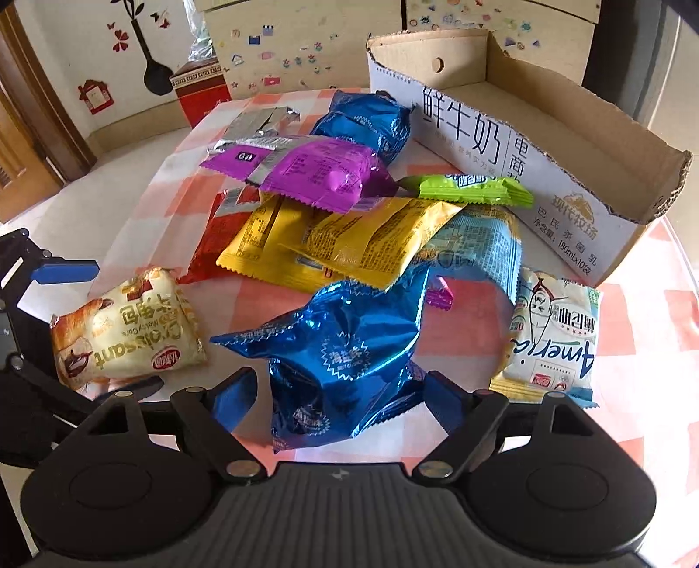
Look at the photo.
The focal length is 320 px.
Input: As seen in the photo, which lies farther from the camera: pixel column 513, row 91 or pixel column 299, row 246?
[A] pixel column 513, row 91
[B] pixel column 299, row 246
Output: A
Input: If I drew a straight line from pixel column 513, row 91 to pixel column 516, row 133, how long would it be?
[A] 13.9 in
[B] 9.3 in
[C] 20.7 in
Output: B
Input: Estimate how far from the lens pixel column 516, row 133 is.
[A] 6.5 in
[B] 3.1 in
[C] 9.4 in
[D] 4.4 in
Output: A
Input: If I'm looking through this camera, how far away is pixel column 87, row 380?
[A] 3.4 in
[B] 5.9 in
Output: B
